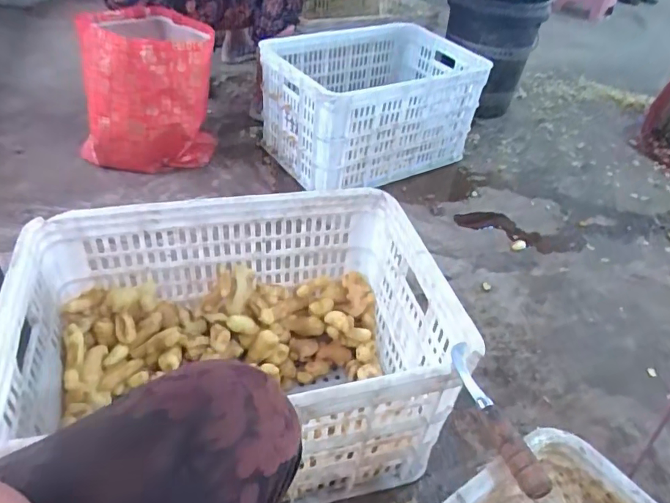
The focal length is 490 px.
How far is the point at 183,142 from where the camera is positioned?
1.18m

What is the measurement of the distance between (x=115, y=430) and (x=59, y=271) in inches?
18.01

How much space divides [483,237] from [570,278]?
204 mm

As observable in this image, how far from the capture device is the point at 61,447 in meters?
0.33

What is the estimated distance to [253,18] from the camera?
1.21 m

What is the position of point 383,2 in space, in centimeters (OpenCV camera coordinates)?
(15.6, -79.9, 157.8)

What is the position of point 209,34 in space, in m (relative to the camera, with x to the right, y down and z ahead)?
(-0.284, -0.493, 1.115)

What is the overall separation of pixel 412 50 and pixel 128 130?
76.2cm

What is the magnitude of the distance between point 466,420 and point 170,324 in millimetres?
509

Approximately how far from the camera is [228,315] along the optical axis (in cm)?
80.4

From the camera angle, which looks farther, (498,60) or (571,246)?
(498,60)

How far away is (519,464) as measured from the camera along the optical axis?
1.415 ft

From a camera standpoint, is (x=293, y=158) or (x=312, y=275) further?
(x=293, y=158)

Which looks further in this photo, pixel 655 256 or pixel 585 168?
pixel 585 168

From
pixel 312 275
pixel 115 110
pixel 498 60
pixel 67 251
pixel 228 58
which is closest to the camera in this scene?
pixel 67 251

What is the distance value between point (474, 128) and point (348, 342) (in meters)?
0.94

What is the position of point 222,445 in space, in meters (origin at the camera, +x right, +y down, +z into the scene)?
(-0.073, 0.126, 0.318)

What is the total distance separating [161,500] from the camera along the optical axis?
29.8 cm

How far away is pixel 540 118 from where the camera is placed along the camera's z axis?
1.58 metres

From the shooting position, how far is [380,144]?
1184mm

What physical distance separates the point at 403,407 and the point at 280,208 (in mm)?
343

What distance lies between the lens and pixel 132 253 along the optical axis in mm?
733

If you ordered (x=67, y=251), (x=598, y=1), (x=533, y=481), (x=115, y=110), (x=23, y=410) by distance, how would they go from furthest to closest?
(x=598, y=1) → (x=115, y=110) → (x=67, y=251) → (x=23, y=410) → (x=533, y=481)
